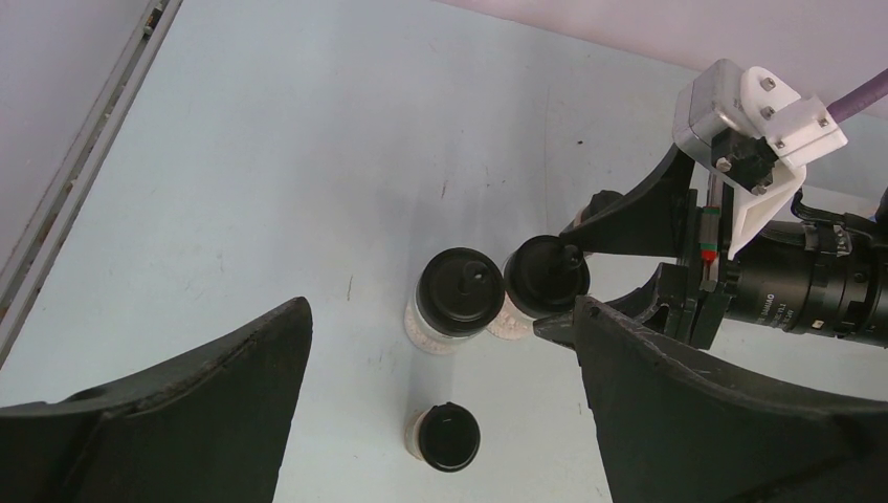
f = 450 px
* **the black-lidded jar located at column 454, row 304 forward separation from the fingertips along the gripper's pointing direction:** 90 millimeters
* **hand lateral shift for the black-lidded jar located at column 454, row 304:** right: 8 millimeters
